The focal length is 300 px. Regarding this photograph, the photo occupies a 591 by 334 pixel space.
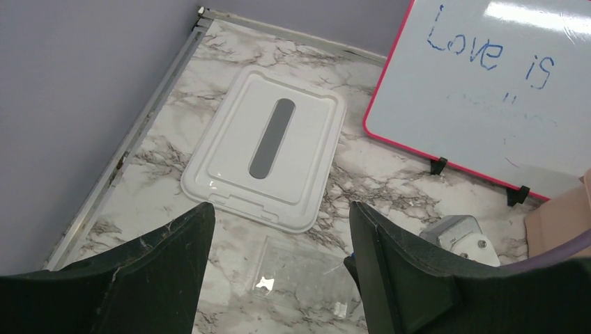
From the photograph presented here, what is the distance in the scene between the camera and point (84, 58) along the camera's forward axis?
392 mm

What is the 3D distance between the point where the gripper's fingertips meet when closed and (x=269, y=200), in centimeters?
31.7

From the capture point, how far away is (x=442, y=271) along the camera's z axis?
6.6 centimetres

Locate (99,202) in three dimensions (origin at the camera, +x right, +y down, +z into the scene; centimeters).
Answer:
(-29.3, 4.7, 44.0)

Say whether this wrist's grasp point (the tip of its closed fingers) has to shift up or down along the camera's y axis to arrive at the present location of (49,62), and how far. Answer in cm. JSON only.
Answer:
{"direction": "up", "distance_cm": 14.3}

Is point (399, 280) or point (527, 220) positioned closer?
point (399, 280)

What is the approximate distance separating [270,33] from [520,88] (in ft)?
1.578

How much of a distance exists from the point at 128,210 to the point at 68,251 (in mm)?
88

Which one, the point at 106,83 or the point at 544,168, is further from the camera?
the point at 544,168

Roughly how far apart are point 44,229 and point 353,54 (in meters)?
0.626

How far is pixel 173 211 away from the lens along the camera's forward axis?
17.53 inches

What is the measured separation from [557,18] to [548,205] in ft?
0.940

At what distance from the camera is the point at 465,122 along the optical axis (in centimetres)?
50.8

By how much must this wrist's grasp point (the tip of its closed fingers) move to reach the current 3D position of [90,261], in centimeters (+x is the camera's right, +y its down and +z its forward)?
(-4.6, 0.5, -7.2)

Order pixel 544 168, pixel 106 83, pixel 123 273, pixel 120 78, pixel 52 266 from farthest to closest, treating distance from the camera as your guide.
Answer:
1. pixel 544 168
2. pixel 120 78
3. pixel 106 83
4. pixel 52 266
5. pixel 123 273

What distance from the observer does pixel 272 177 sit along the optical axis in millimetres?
476

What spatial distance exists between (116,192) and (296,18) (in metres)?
0.488

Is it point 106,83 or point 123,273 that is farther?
point 106,83

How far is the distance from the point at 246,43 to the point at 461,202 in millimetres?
517

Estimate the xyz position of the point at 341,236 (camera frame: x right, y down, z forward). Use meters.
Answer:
(0.067, 0.102, 0.468)

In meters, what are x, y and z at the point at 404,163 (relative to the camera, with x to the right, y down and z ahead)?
(0.193, -0.012, 0.547)

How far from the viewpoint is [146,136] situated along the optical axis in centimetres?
49.5

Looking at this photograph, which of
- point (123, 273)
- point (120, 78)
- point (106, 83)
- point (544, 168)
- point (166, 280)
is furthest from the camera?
point (544, 168)

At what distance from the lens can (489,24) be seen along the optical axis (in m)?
0.463

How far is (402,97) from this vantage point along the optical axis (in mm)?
513

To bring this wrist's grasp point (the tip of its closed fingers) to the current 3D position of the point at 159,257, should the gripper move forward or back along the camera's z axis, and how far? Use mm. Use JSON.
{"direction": "back", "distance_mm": 64}

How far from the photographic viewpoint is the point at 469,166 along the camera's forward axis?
527mm
